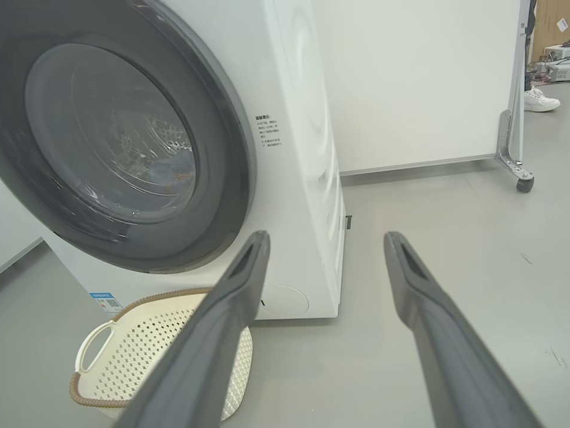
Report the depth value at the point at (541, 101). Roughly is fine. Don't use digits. One hundred forty-five centimetres
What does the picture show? A gripper's two grey fingers are in front of a white front-loading washing machine, with a cream perforated basket on the grey floor beside it.
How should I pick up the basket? Grip it by its handle or rim and lift it gently, keeping it level so nothing spills.
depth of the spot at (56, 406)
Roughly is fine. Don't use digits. Sixty-four centimetres
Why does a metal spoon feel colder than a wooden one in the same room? Metal conducts heat away from your hand faster than wood does.
